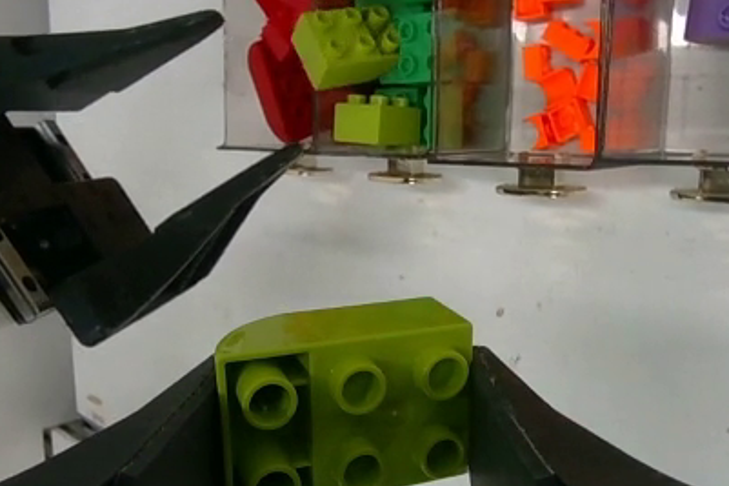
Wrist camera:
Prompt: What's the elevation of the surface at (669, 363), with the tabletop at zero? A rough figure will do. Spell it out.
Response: Zero centimetres.

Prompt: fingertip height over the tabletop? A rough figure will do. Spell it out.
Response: Twenty-one centimetres.

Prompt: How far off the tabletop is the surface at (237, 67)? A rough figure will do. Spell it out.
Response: Four centimetres.

